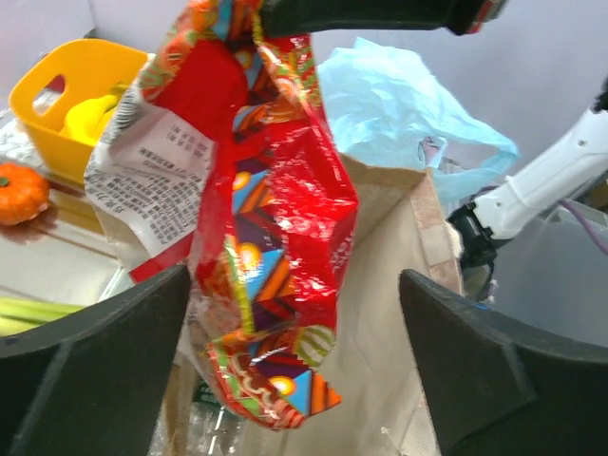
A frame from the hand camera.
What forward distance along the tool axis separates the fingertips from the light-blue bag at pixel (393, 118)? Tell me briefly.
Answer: 27.9 cm more.
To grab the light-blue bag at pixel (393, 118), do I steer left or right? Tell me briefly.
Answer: The light-blue bag at pixel (393, 118)? right.
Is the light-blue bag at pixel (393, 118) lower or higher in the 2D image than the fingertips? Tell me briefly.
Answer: In the 2D image, the light-blue bag at pixel (393, 118) appears higher than the fingertips.
